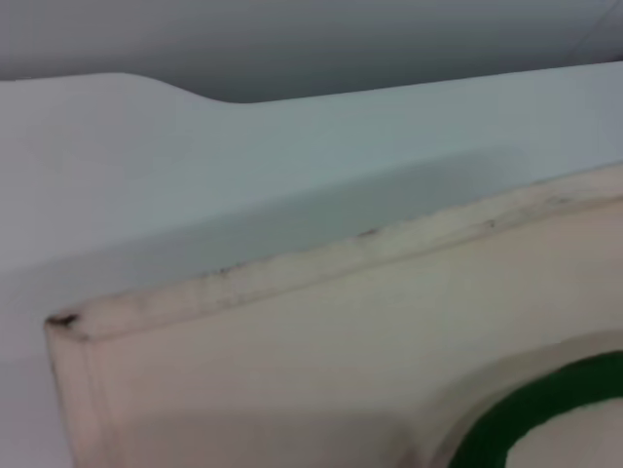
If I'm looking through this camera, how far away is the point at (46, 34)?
22.9 cm.
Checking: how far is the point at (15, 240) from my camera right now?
23.1 cm.
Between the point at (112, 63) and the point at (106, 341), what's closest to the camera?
The point at (106, 341).
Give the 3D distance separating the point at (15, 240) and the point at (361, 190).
15.0 cm.
